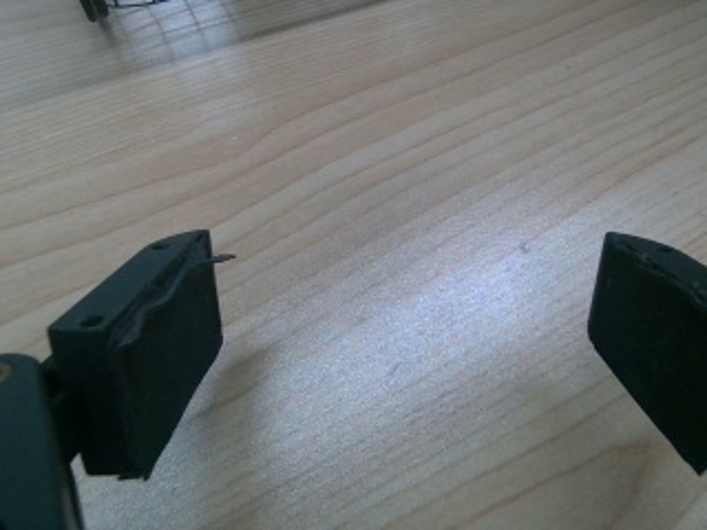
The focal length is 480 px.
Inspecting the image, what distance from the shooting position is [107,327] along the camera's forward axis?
67mm

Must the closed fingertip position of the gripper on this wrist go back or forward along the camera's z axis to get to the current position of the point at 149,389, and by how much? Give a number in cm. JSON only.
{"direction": "back", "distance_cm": 3.2}

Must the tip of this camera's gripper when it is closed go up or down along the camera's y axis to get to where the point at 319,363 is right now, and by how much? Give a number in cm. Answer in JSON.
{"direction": "down", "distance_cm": 2.8}

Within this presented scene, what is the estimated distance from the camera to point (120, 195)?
0.462 feet

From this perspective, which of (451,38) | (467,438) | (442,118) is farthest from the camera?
(451,38)

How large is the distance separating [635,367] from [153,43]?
0.18 m

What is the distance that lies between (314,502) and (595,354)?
74 mm

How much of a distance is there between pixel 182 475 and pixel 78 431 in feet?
0.12

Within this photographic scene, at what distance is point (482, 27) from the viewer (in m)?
0.18

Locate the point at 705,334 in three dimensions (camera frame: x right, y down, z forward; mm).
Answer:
(53, 10, 69)

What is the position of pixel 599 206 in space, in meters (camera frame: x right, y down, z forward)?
(0.073, -0.017, 0.139)

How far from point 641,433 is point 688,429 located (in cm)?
3.6

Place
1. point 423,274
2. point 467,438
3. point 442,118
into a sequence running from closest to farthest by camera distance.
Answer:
1. point 467,438
2. point 423,274
3. point 442,118

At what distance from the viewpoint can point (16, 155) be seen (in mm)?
149

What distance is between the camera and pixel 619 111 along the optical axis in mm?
159

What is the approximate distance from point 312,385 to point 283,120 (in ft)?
0.29

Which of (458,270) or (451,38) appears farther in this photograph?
(451,38)

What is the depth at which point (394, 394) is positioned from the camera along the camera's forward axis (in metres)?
0.11

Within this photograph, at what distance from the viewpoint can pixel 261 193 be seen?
14.2cm

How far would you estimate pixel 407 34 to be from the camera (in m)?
0.18

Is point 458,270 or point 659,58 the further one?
point 659,58

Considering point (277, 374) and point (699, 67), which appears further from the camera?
point (699, 67)

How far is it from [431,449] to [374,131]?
9.8 cm

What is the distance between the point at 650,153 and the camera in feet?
0.49

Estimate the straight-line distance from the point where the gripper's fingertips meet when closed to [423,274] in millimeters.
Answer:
23

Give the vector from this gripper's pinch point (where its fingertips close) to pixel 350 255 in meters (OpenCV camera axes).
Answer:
(-0.011, 0.002, 0.023)

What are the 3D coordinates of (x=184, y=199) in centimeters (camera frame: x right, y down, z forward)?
(-4.8, -1.9, 14.0)
